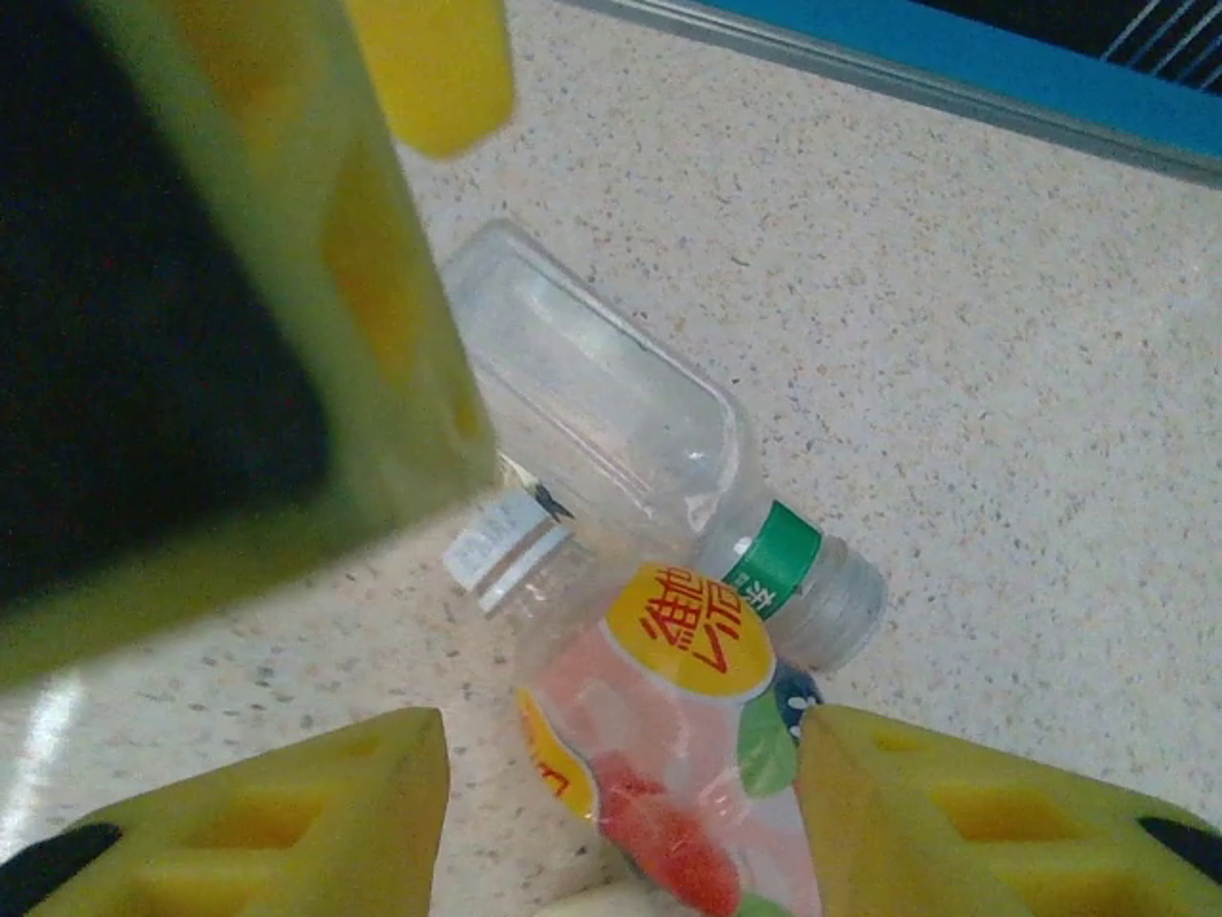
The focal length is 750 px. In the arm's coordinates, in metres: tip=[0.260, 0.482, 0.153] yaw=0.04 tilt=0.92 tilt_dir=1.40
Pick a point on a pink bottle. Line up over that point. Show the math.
Pink bottle: pixel (671, 765)
Going straight down, the gripper lands at: (501, 781)
Error right in the image ≈ 0.030 m
Error up in the image ≈ 0.002 m
Image right, in the arm's axes = (cos(yaw), sin(yaw)) = (cos(0.04), sin(0.04)) = (0.999, 0.040)
Image up, in the arm's axes = (-sin(yaw), cos(yaw)) = (-0.040, 0.999)
Move = error right · image right + error up · image up = 0.030 · (0.999, 0.040) + 0.002 · (-0.040, 0.999) = (0.030, 0.003) m
Goal = tip + move = (0.260, 0.482) + (0.030, 0.003) = (0.290, 0.485) m
Length of the move = √(0.030² + 0.003²) = 0.030 m
Already lined up (within 0.02 m)? 0.030 ≥ 0.02, so no
